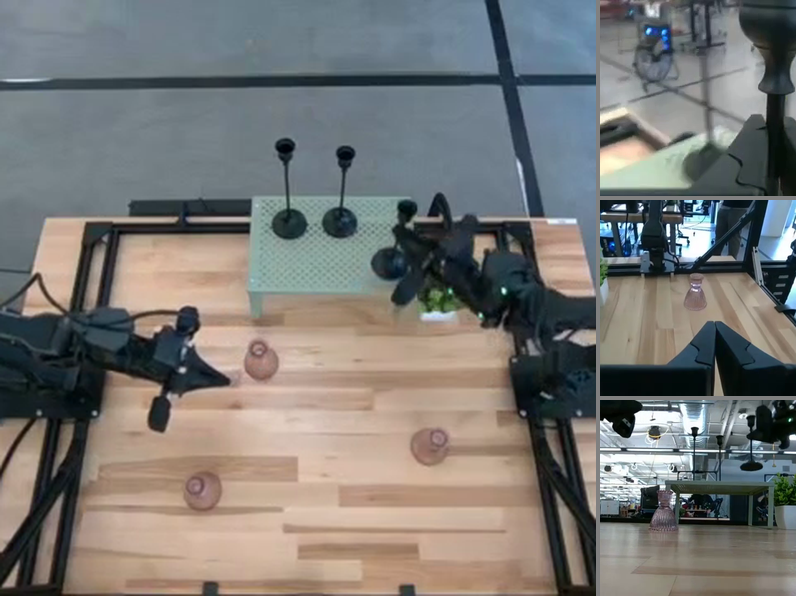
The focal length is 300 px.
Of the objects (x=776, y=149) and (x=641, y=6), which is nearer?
(x=776, y=149)

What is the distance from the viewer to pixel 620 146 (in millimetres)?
698

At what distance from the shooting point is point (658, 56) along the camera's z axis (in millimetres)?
3752

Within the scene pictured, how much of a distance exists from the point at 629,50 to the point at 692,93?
204.6cm

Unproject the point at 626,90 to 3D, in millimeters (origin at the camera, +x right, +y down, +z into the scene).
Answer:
(-755, -91, 3403)

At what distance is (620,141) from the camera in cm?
72.0

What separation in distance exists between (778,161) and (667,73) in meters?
3.714

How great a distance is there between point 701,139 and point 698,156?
6.3cm

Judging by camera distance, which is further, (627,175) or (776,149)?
(627,175)

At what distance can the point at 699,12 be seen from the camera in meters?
4.582

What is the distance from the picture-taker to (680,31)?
4.666 m

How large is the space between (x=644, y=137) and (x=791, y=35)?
650mm

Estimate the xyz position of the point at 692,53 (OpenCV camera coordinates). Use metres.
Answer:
(-0.082, -0.695, 4.793)

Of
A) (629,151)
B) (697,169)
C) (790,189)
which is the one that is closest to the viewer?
(790,189)

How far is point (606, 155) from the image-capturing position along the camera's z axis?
66.6 cm

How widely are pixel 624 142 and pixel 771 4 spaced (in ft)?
2.201

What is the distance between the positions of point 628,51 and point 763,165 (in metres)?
4.973

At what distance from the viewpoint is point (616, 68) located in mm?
4179

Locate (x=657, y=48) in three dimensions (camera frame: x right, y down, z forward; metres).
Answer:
(-0.478, -0.609, 3.771)

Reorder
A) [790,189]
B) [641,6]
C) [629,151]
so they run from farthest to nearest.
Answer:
[641,6], [629,151], [790,189]

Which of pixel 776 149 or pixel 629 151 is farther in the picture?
pixel 629 151

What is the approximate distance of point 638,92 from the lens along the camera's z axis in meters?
3.324

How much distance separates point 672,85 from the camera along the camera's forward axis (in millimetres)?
3472
